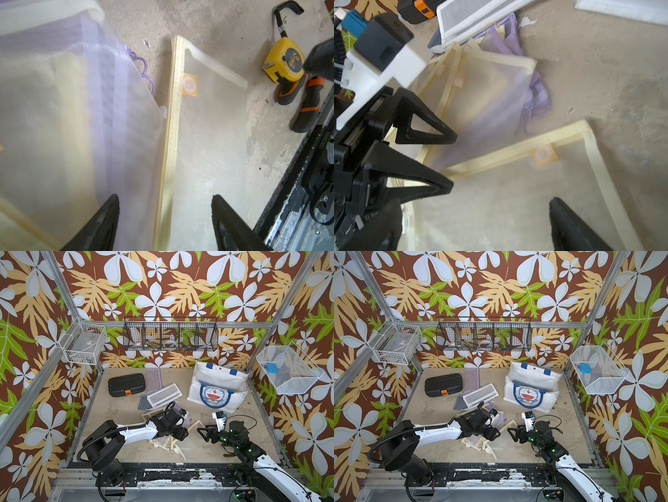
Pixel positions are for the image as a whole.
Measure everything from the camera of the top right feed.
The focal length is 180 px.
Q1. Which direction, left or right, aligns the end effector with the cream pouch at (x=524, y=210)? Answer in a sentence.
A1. To center on the cream pouch at (x=524, y=210), the arm must translate right.

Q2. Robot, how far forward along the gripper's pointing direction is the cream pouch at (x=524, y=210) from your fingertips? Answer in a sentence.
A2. Along where the gripper points, the separation between its tips and the cream pouch at (x=524, y=210) is 59 mm.

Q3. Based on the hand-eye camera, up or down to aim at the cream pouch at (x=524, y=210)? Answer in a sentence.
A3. Going by the hand-eye camera, the hand must shift toward the cream pouch at (x=524, y=210) down.

